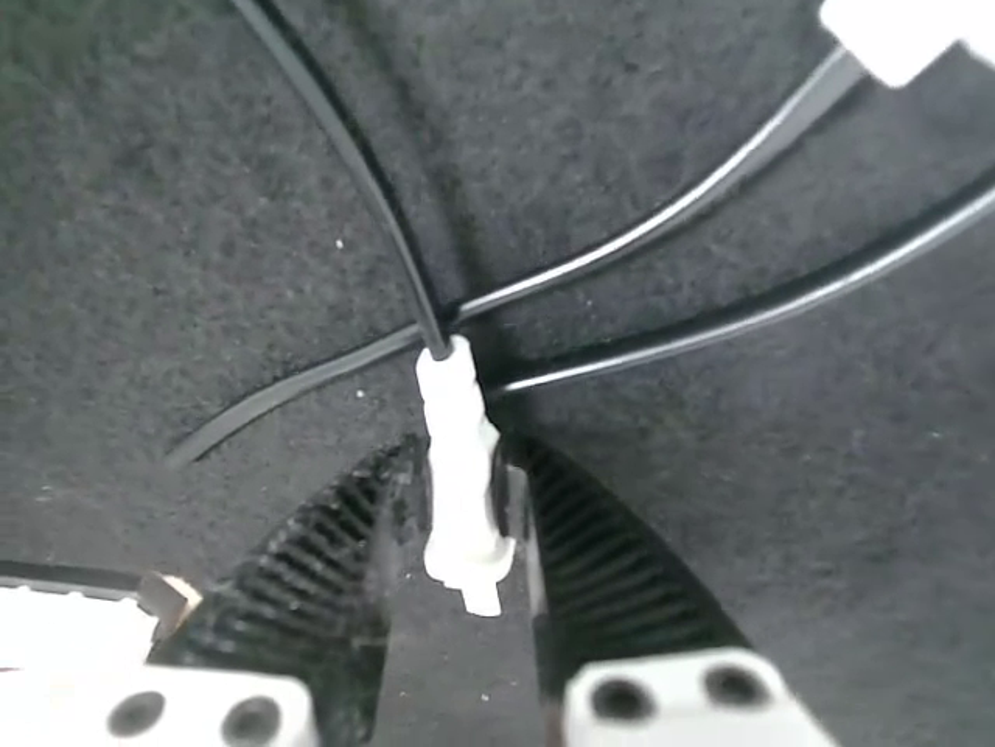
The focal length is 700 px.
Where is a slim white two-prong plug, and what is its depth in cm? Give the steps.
Position in the image: (460, 475)
Endpoints: (431, 477), (504, 474)
Size in pixels = sqrt((504 - 431)^2 + (477 - 474)^2) = 73 px
Physical size: about 1.3 cm
Distance = focal length * physical size / size in pixels = 700 * 1.3 / 73 = 12.5 cm
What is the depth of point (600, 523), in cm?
10.5
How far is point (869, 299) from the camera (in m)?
0.098
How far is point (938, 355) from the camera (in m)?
0.101
